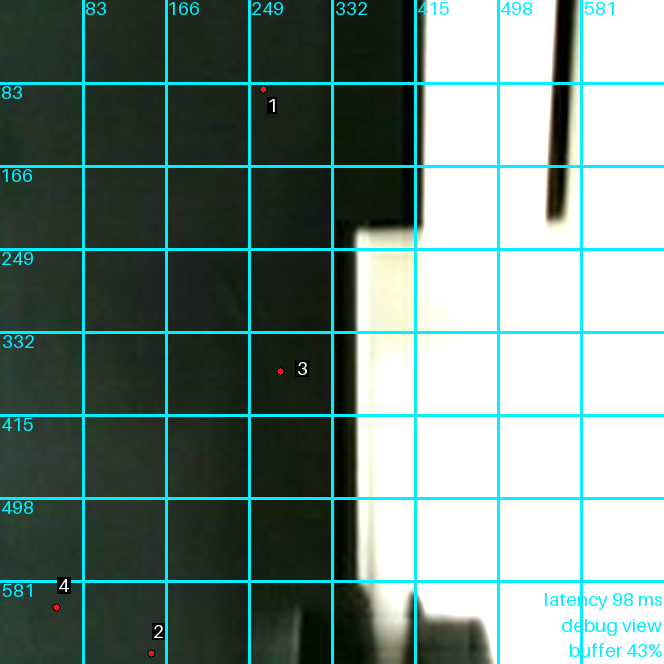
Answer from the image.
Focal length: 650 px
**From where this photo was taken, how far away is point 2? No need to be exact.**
118 mm

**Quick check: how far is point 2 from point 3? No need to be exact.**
38 mm

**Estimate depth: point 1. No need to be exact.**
101 mm

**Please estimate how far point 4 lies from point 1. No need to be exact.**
63 mm

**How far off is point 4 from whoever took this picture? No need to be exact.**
116 mm

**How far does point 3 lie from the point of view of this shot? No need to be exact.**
109 mm

